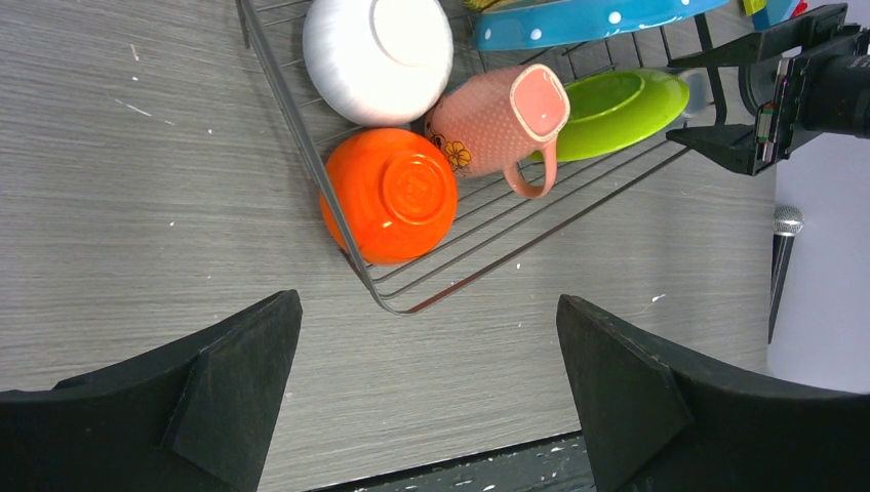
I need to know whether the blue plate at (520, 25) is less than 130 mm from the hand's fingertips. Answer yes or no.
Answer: no
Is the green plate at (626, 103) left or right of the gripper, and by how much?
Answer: 163 mm to the right
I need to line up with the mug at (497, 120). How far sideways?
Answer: 48 mm to the right
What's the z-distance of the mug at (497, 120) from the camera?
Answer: 315 mm
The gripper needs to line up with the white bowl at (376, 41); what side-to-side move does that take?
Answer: 36 mm to the left
